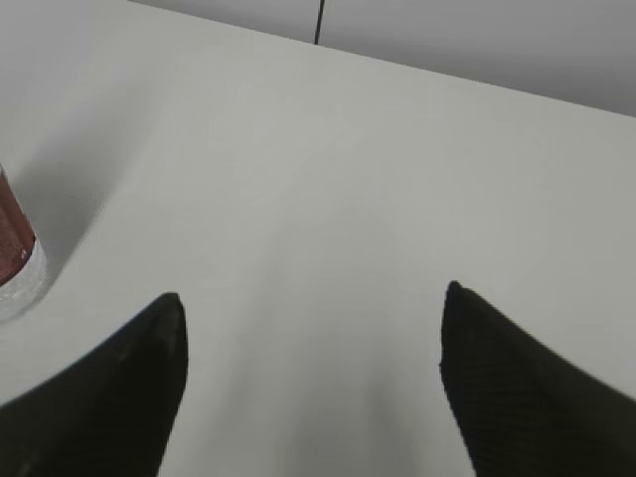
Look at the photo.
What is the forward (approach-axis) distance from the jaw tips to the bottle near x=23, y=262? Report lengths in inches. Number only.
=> 4.9
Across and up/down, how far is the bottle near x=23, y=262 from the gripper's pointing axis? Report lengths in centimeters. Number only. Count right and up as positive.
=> [-14.7, -5.0]
